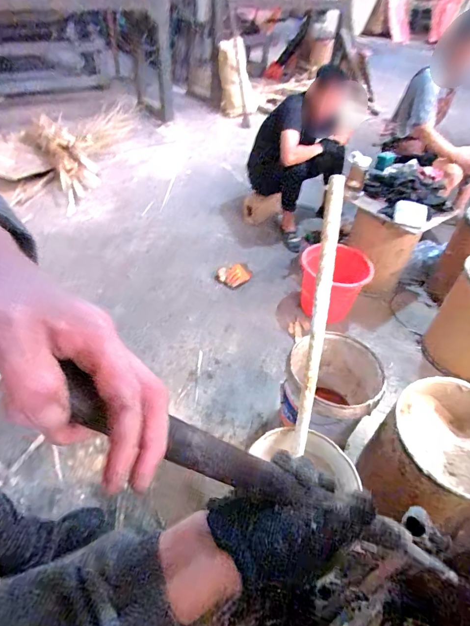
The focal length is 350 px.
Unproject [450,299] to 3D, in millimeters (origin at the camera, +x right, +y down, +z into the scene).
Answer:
(848, -56, 1391)

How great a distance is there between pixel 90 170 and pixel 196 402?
1.78 meters

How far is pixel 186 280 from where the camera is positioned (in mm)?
1890

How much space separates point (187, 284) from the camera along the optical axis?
187.3 cm

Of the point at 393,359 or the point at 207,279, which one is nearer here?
the point at 393,359

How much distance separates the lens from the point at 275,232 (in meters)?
2.18

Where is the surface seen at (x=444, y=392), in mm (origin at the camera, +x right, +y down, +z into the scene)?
(625, 235, 1055)

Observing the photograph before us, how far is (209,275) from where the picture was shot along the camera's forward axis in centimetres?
185.4

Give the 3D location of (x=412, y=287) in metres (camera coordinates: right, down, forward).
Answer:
(0.913, -0.132, 1.816)

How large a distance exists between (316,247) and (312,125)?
3.021 ft

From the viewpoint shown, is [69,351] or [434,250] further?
[434,250]

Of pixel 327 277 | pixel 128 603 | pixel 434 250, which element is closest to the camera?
pixel 128 603

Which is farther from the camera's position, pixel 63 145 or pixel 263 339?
pixel 63 145

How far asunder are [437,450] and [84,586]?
41.59 inches

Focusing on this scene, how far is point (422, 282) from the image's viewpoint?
181.4cm

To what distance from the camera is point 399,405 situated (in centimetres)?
98.8

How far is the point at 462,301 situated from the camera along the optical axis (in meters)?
1.36

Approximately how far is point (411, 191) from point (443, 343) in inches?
26.26

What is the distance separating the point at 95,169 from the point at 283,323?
5.496ft

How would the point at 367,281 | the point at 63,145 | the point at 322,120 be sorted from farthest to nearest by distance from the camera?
1. the point at 63,145
2. the point at 322,120
3. the point at 367,281

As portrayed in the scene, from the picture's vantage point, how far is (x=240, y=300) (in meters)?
1.78

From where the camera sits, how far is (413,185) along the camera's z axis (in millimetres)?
1537

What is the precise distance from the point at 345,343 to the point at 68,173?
6.670ft
